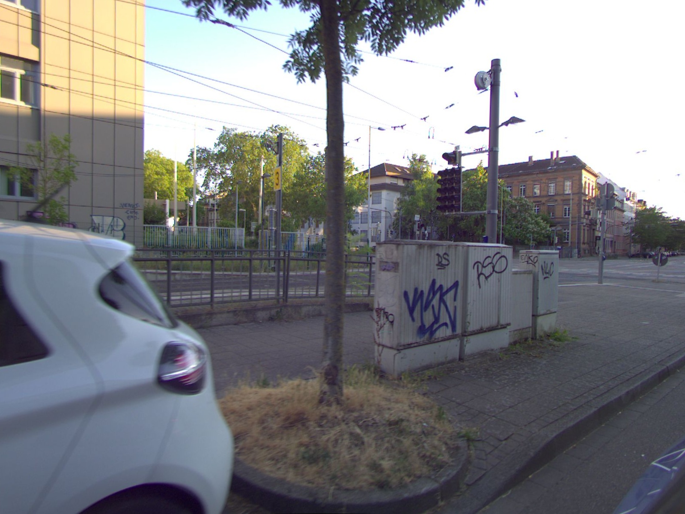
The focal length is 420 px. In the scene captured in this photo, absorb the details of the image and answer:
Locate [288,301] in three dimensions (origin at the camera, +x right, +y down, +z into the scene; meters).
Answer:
(-0.98, 0.77, 7.64)

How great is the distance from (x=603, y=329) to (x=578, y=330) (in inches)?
22.5

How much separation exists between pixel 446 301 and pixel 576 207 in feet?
271

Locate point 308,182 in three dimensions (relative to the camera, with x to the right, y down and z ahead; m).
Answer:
(-5.14, -10.58, 62.73)

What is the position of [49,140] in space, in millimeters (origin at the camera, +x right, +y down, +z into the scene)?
(-10932, -4169, 15373)

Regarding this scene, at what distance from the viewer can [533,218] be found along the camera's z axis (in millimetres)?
67942

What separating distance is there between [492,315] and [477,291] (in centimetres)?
47

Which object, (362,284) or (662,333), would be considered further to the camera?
(662,333)

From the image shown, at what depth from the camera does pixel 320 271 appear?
8.18 metres

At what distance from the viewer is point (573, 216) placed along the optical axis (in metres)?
72.6

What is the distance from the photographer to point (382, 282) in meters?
4.61

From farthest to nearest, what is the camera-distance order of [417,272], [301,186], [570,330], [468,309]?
[301,186] > [570,330] > [468,309] > [417,272]

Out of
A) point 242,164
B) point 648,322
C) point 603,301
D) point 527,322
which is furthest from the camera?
point 242,164

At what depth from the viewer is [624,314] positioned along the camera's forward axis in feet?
31.3

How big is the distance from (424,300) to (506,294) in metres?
1.76

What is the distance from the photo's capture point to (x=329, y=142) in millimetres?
3225

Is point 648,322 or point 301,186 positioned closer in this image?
point 648,322

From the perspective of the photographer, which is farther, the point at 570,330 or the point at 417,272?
the point at 570,330

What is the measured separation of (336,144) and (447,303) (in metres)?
2.49

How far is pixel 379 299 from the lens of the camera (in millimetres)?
4647

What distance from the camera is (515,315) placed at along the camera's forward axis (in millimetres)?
6316

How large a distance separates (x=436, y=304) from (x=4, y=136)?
24.2m

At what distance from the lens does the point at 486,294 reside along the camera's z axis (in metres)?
5.52
